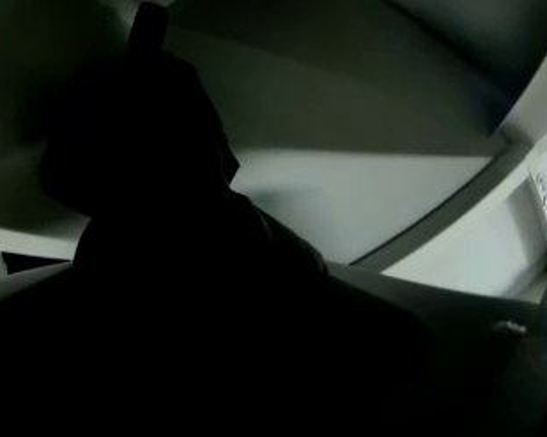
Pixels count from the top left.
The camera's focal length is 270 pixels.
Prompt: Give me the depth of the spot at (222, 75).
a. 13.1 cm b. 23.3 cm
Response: b

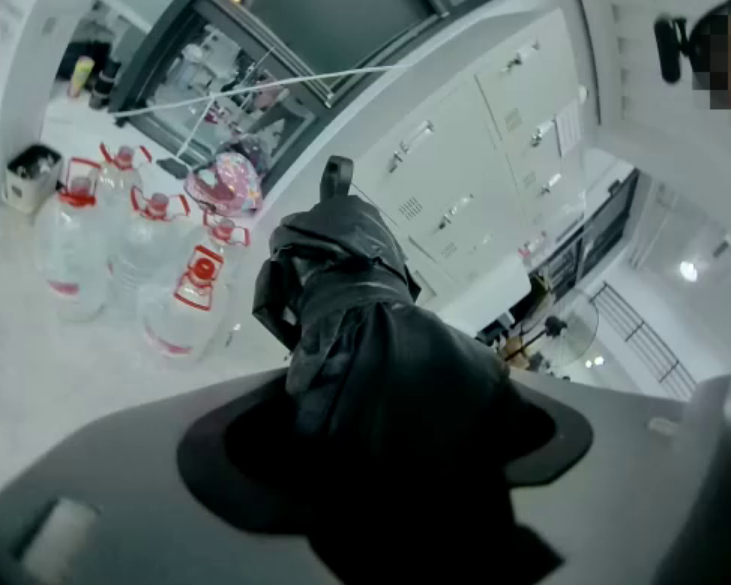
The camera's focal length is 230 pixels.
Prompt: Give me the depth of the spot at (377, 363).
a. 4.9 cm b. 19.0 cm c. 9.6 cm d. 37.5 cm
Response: c

